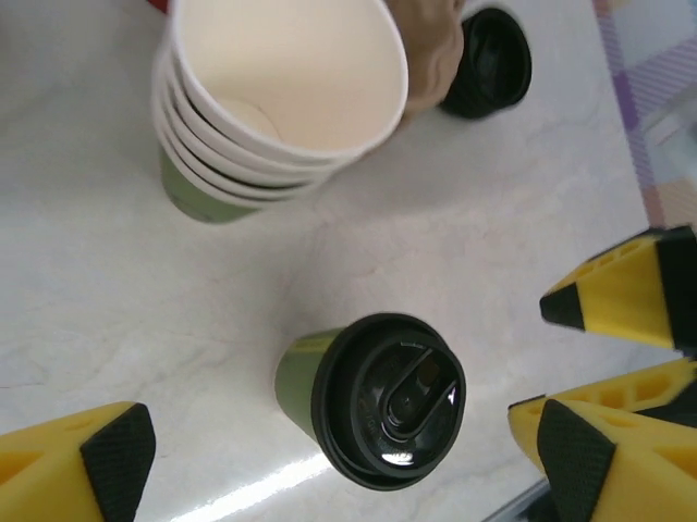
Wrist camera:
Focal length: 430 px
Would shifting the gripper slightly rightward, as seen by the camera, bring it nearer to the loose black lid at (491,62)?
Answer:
Yes.
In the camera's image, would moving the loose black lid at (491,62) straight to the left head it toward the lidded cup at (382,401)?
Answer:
Yes.
